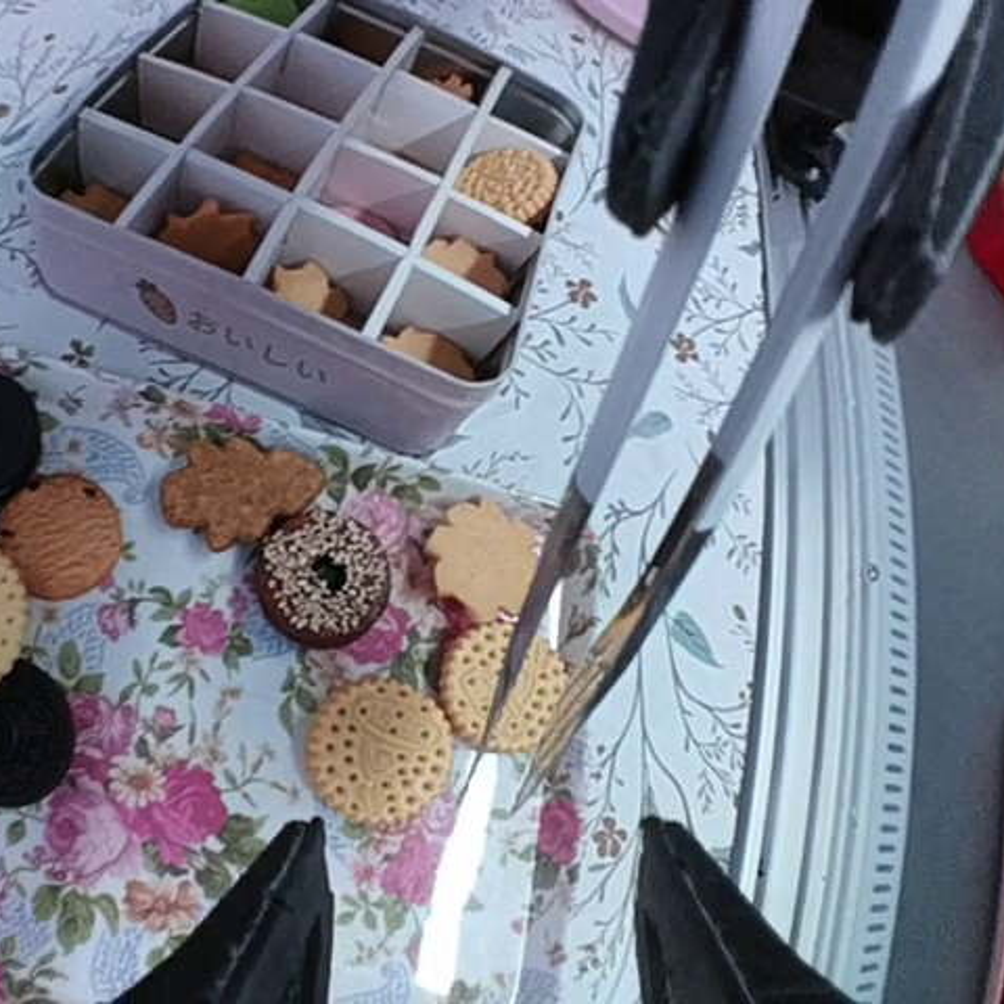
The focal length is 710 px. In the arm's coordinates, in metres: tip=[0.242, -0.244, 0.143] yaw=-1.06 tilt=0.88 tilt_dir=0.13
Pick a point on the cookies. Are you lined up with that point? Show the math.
Cookies: at (379, 749)
Spot straight below the gripper: (316, 792)
Error right in the image: about 0.020 m
Error up in the image: about 0.014 m
Image right, in the arm's axes = (cos(yaw), sin(yaw)) = (cos(-1.06), sin(-1.06)) = (0.489, -0.872)
Image up, in the arm's axes = (-sin(yaw), cos(yaw)) = (0.872, 0.489)
Move = error right * image right + error up * image up = 0.020 * (0.489, -0.872) + 0.014 * (0.872, 0.489) = (0.022, -0.011) m
Goal = tip + move = (0.242, -0.244) + (0.022, -0.011) = (0.264, -0.255) m
Length of the move = sqrt(0.022^2 + (-0.011)^2) = 0.025 m
Lined up (within 0.02 m)? 0.025 >= 0.02, so no
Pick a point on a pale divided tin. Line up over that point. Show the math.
Pale divided tin: at (237, 346)
Spot straight below the gripper: (316, 792)
Error right in the image: about -0.039 m
Error up in the image: about 0.142 m
Image right, in the arm's axes = (cos(yaw), sin(yaw)) = (cos(-1.06), sin(-1.06)) = (0.489, -0.872)
Image up, in the arm's axes = (-sin(yaw), cos(yaw)) = (0.872, 0.489)
Move = error right * image right + error up * image up = -0.039 * (0.489, -0.872) + 0.142 * (0.872, 0.489) = (0.105, 0.103) m
Goal = tip + move = (0.242, -0.244) + (0.105, 0.103) = (0.347, -0.141) m
Length of the move = sqrt(0.105^2 + 0.103^2) = 0.147 m
Lined up before moving (within 0.02 m)? 0.147 >= 0.02, so no
